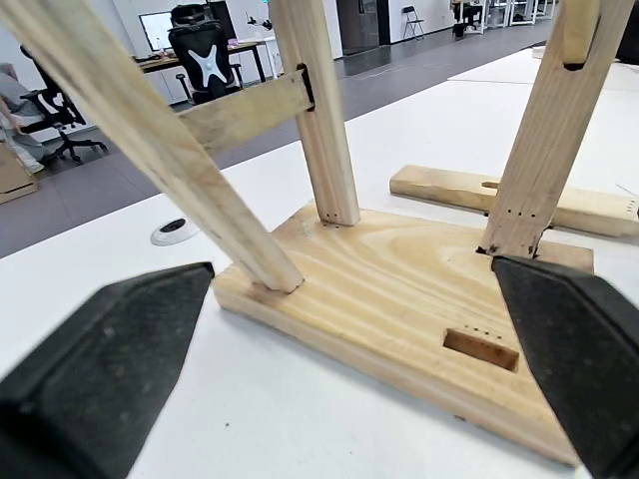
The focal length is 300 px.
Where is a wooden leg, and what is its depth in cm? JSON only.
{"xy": [298, 20], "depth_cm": 18.2}
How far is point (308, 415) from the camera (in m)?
0.17
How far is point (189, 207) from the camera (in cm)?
15.7
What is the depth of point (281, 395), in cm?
18.1
